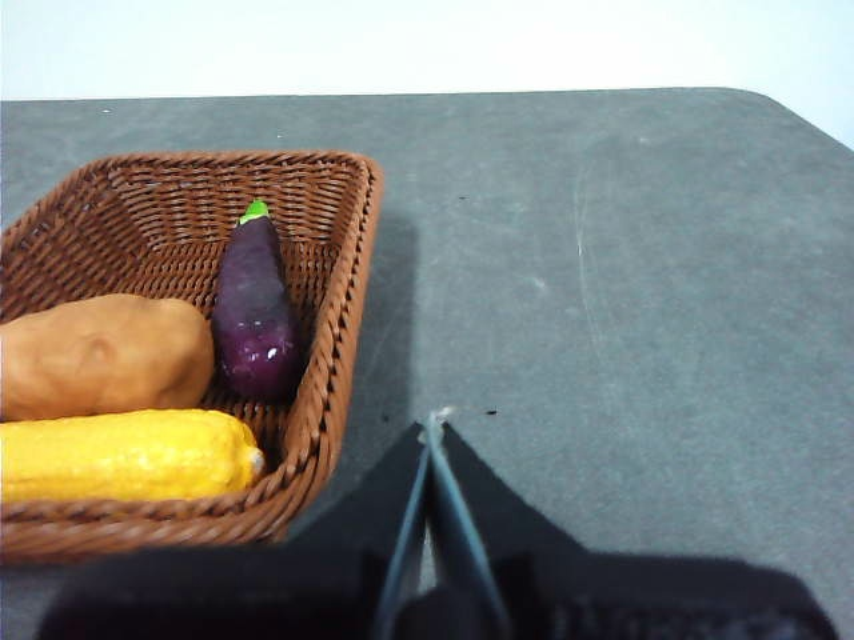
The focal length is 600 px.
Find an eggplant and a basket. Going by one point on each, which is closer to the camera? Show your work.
Eggplant: pixel (254, 320), depth: about 27.1 cm
Basket: pixel (138, 223), depth: about 39.3 cm
Depths: 27.1 < 39.3
Closer: eggplant
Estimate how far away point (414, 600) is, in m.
0.093
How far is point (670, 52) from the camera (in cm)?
68.9
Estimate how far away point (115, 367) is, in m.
0.229
